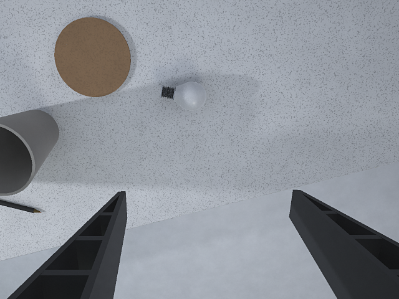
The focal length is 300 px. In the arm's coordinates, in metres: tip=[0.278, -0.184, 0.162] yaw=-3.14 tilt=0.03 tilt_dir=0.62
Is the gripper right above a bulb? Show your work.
Bulb: pixel (186, 95)
Where the gripper would land: (186, 100)
Offset right in the picture ≈ 0.001 m
Offset up in the picture ≈ 0.006 m
Picture right, in the arm's axes = (cos(yaw), sin(yaw)) = (cos(-3.14), sin(-3.14)) = (-1.000, -0.002)
Picture up, in the arm's axes = (-sin(yaw), cos(yaw)) = (0.002, -1.000)
Move = offset right × picture right + offset up × picture up = 0.001 × (-1.000, -0.002) + 0.006 × (0.002, -1.000) = (-0.001, -0.006) m
Goal = tip + move = (0.278, -0.184) + (-0.001, -0.006) = (0.277, -0.190) m
Length of the move = √((-0.001)² + (-0.006)²) = 0.006 m
Lined up (within 0.02 m)? 0.006 < 0.02, so yes
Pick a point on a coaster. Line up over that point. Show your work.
Coaster: pixel (92, 56)
Where the gripper would land: (186, 100)
Offset right in the picture ≈ -0.114 m
Offset up in the picture ≈ 0.049 m
Picture right, in the arm's axes = (cos(yaw), sin(yaw)) = (cos(-3.14), sin(-3.14)) = (-1.000, -0.002)
Picture up, in the arm's axes = (-sin(yaw), cos(yaw)) = (0.002, -1.000)
Move = offset right × picture right + offset up × picture up = -0.114 × (-1.000, -0.002) + 0.049 × (0.002, -1.000) = (0.114, -0.049) m
Goal = tip + move = (0.278, -0.184) + (0.114, -0.049) = (0.392, -0.233) m
Length of the move = √(0.114² + (-0.049)²) = 0.124 m
Lined up before moving (within 0.02 m)? 0.124 ≥ 0.02, so no
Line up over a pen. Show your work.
Pen: pixel (8, 204)
Where the gripper would land: (186, 100)
Offset right in the picture ≈ -0.258 m
Offset up in the picture ≈ -0.158 m
Picture right, in the arm's axes = (cos(yaw), sin(yaw)) = (cos(-3.14), sin(-3.14)) = (-1.000, -0.002)
Picture up, in the arm's axes = (-sin(yaw), cos(yaw)) = (0.002, -1.000)
Move = offset right × picture right + offset up × picture up = -0.258 × (-1.000, -0.002) + (-0.158) × (0.002, -1.000) = (0.258, 0.159) m
Goal = tip + move = (0.278, -0.184) + (0.258, 0.159) = (0.536, -0.025) m
Length of the move = √(0.258² + 0.159²) = 0.303 m
Lined up before moving (within 0.02 m)? 0.303 ≥ 0.02, so no
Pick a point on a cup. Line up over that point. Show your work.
Cup: pixel (5, 153)
Where the gripper would land: (186, 100)
Offset right in the picture ≈ -0.225 m
Offset up in the picture ≈ -0.062 m
Picture right, in the arm's axes = (cos(yaw), sin(yaw)) = (cos(-3.14), sin(-3.14)) = (-1.000, -0.002)
Picture up, in the arm's axes = (-sin(yaw), cos(yaw)) = (0.002, -1.000)
Move = offset right × picture right + offset up × picture up = -0.225 × (-1.000, -0.002) + (-0.062) × (0.002, -1.000) = (0.225, 0.062) m
Goal = tip + move = (0.278, -0.184) + (0.225, 0.062) = (0.503, -0.122) m
Length of the move = √(0.225² + 0.062²) = 0.233 m
Lined up before moving (within 0.02 m)? 0.233 ≥ 0.02, so no
